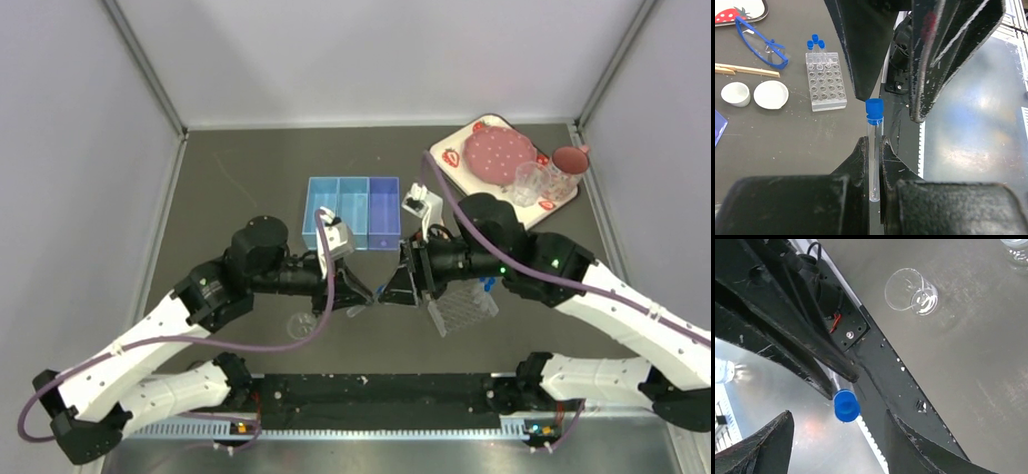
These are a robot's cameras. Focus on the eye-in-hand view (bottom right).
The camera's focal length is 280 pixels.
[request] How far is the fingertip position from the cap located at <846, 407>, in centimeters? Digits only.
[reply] 1.1
